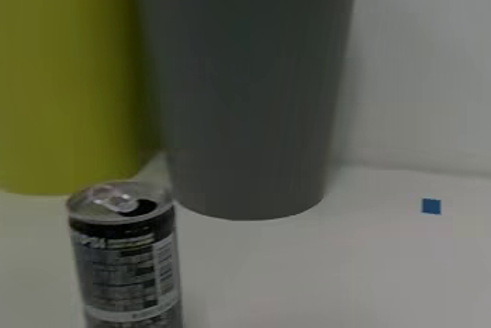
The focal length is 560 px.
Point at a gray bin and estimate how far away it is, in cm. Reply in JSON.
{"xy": [249, 76], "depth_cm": 44.5}
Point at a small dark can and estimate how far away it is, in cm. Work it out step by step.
Location: (128, 285)
Opposite edges: (79, 289), (179, 280)
Span in the image = sqrt((179 - 79)^2 + (289 - 280)^2) = 100 px
Real span: about 5.0 cm
Distance = focal length * real span / span in the image = 560 * 5.0 / 100 = 28.0 cm
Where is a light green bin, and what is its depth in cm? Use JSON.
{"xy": [58, 62], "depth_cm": 48.5}
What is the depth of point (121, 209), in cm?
27.3
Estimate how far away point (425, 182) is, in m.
0.624
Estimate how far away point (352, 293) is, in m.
0.404
